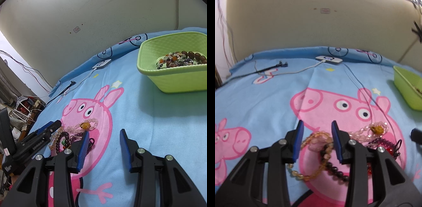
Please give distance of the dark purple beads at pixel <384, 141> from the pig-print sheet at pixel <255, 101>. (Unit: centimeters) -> approximately 26.4 cm
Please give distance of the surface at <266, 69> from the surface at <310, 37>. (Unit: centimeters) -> approximately 22.0 cm
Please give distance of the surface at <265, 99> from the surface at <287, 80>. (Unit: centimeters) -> approximately 8.2 cm
